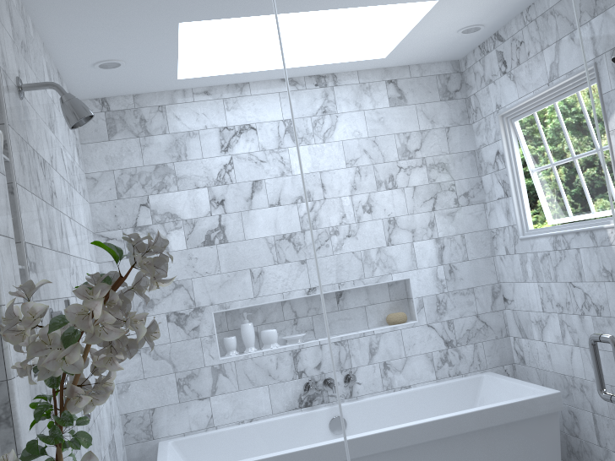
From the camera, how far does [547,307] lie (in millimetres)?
5517

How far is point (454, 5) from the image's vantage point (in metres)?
6.37

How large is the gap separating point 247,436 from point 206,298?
1184 millimetres

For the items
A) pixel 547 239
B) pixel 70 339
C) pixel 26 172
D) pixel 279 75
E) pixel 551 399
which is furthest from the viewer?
pixel 279 75

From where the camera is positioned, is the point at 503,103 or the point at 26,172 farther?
the point at 503,103

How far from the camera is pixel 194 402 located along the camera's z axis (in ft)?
18.9

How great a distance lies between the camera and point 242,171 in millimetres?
6616

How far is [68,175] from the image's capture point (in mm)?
6092

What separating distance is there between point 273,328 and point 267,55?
2568 millimetres

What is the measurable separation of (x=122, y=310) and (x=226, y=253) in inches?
195

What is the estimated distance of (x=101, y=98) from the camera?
701 centimetres

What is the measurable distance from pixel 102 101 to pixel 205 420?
10.3 feet

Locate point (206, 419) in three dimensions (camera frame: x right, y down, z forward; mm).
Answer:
(-755, 1416, 5700)

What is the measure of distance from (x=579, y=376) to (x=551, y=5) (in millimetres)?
3190

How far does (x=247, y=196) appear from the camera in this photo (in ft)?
21.3

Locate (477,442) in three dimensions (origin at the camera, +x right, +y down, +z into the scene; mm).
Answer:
(1081, 1349, 4746)

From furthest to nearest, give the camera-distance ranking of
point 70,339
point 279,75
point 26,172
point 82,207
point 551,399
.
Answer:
point 279,75
point 82,207
point 26,172
point 551,399
point 70,339

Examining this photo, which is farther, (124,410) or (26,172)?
(124,410)

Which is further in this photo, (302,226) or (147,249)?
(302,226)

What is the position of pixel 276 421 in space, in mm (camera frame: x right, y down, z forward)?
(-225, 1406, 5559)

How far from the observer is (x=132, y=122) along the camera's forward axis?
22.7 feet

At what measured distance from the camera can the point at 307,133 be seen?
22.1 feet

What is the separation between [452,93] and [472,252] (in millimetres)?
1639
